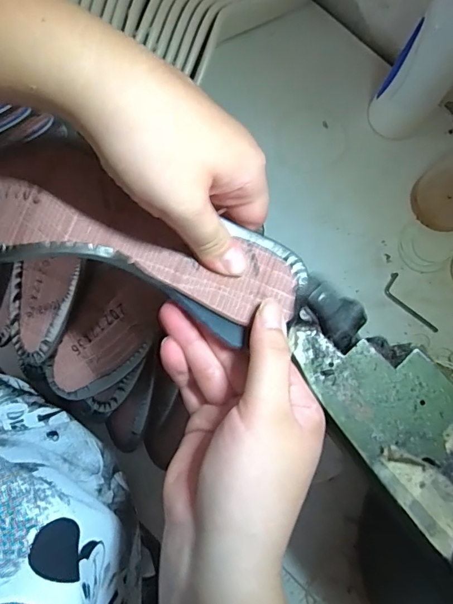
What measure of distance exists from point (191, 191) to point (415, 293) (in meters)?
0.32

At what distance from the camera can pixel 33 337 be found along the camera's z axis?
13.44 inches

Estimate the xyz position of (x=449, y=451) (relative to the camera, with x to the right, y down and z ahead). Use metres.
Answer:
(0.121, 0.081, 0.231)

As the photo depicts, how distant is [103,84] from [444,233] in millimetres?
383

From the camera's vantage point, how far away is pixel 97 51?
16.8 centimetres

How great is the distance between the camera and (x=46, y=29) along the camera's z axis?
161 mm

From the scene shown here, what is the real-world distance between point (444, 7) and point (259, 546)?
38.6 centimetres

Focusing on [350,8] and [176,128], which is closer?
[176,128]

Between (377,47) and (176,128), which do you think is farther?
(377,47)

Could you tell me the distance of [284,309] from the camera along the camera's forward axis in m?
0.24

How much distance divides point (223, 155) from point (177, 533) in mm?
177

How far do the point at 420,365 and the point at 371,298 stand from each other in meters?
0.20

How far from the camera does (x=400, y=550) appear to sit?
374 mm

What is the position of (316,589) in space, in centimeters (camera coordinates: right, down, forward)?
(8.2, 26.3, 39.1)

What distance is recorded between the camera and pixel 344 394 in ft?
0.78

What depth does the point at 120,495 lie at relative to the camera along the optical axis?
33.2 cm

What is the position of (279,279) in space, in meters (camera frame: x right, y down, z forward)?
(0.030, -0.012, 0.241)

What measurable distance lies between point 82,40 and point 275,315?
0.485 feet

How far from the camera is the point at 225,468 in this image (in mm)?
190

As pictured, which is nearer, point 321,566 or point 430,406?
point 430,406

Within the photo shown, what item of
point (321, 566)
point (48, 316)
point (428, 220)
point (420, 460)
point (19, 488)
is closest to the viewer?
point (19, 488)

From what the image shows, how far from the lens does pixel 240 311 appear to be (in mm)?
235

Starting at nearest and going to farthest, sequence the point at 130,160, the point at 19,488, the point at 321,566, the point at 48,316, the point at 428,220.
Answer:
the point at 130,160
the point at 19,488
the point at 48,316
the point at 321,566
the point at 428,220
